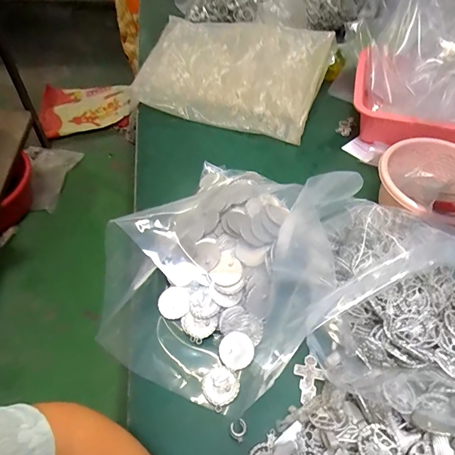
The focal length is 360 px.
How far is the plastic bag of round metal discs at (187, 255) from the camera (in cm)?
38.9
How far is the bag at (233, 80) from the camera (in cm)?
66.3
